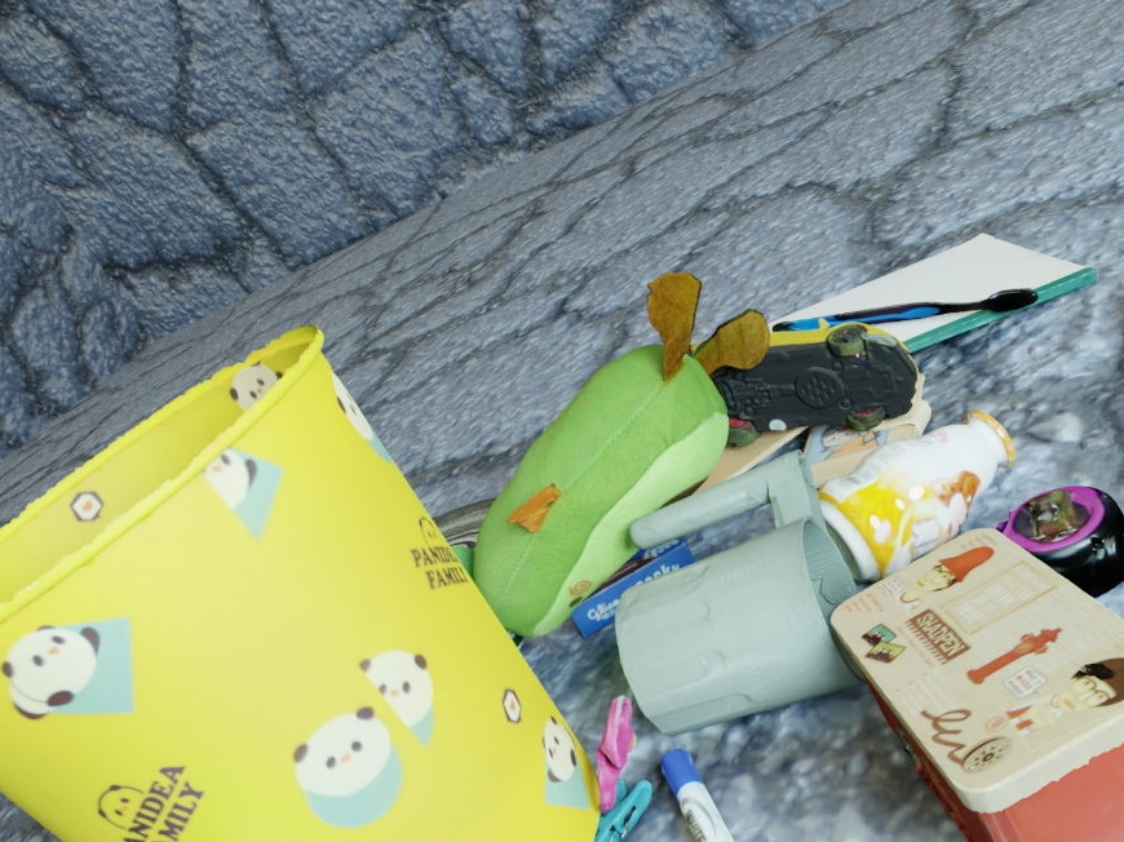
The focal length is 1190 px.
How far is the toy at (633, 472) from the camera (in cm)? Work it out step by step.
Edge pixels: (752, 312), (515, 636)
Actual size ~ 22.9 cm
Size in pixels = sqrt((752 - 515)**2 + (636 - 312)**2) = 401 px
Distance from the camera = focal length * actual size / size in pixels = 1190 * 22.9 / 401 = 68.0 cm
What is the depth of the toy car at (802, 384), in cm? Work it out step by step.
Edge pixels: (718, 393), (918, 369)
Actual size ~ 12.6 cm
Size in pixels = sqrt((918 - 718)**2 + (393 - 369)**2) = 201 px
Distance from the camera = focal length * actual size / size in pixels = 1190 * 12.6 / 201 = 74.6 cm
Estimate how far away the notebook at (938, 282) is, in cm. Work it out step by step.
Edge pixels: (779, 321), (1097, 276)
Actual size ~ 23.3 cm
Size in pixels = sqrt((1097 - 779)**2 + (321 - 276)**2) = 321 px
Distance from the camera = focal length * actual size / size in pixels = 1190 * 23.3 / 321 = 86.4 cm
